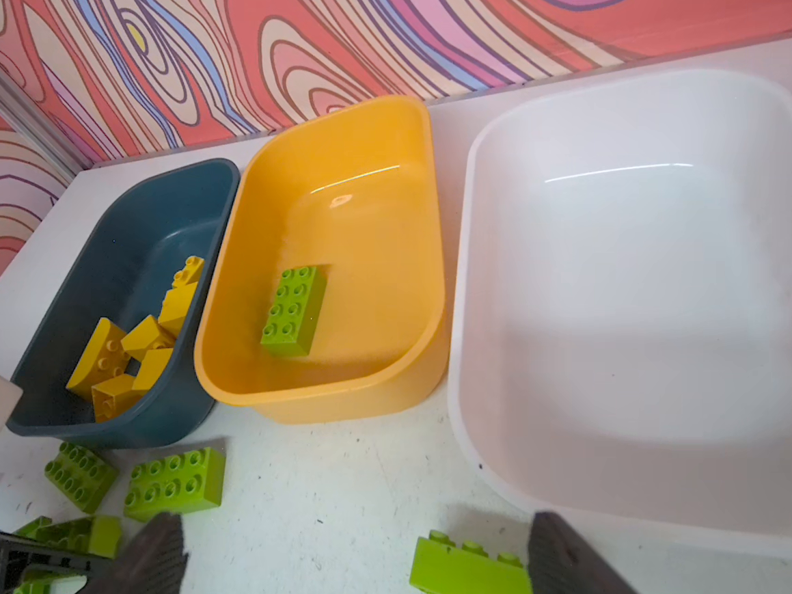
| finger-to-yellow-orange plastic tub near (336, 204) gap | 35.1 cm |
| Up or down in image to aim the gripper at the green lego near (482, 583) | Down |
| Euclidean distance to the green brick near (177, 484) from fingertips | 24.3 cm |
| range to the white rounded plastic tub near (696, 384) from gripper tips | 22.6 cm |
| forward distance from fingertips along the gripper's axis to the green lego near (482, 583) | 5.8 cm |
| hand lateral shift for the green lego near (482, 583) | Right by 5.9 cm |
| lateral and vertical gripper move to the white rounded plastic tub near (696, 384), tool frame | Right by 18.0 cm and down by 6.3 cm |
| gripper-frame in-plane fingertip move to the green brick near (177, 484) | Left by 10.8 cm and down by 15.9 cm |
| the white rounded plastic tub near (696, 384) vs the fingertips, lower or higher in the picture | Higher |
